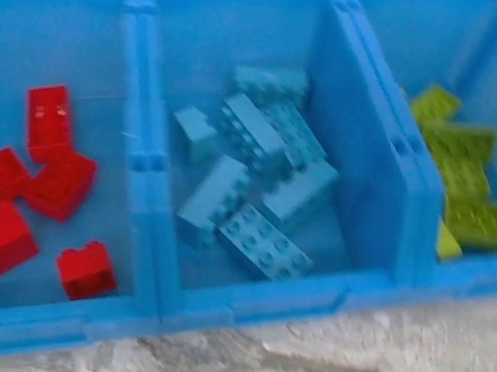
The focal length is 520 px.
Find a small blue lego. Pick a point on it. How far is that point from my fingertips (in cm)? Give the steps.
Where the fingertips would meet: pixel (245, 354), depth ≈ 9.3 cm
Small blue lego: pixel (201, 136), depth ≈ 39.6 cm
Ahead = object depth − fingertip depth = 39.6 − 9.3 = 30.3 cm
Right of the fingertips ≈ -3.0 cm
Down from the fingertips ≈ -5.3 cm
Total distance = √(ahead² + right² + down²) = √(30.3² + (-3.0)² + (-5.3)²) = 30.9 cm
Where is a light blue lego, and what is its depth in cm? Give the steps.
Location: (251, 237)
Opposite edges: (248, 266), (279, 232)
Apparent span = √((279 − 248)² + (266 − 232)²) = 46 px
True span ≈ 3.3 cm
Distance from the camera = focal length × true span ÷ apparent span = 520 × 3.3 ÷ 46 = 37.3 cm
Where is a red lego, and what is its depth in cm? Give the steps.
Location: (88, 277)
Opposite edges: (60, 278), (111, 264)
Apparent span = √((111 − 60)² + (278 − 264)²) = 53 px
True span ≈ 3.2 cm
Distance from the camera = focal length × true span ÷ apparent span = 520 × 3.2 ÷ 53 = 31.4 cm
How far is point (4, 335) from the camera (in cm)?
28.6
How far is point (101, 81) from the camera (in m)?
0.438
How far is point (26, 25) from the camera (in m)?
0.385
